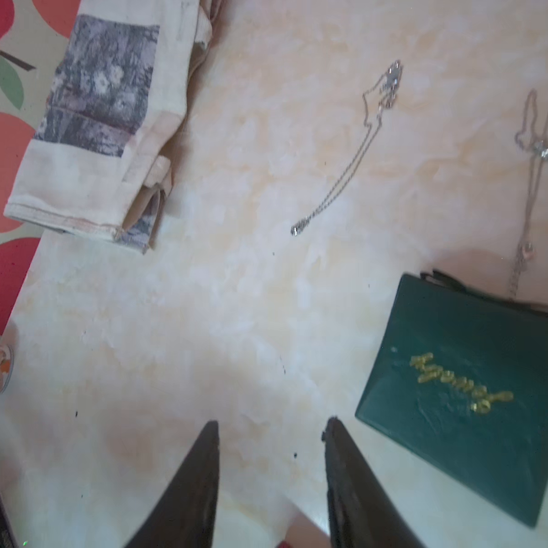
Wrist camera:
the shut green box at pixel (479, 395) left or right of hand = right
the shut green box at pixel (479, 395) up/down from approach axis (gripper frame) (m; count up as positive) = -0.033
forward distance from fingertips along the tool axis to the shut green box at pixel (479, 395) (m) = 0.047
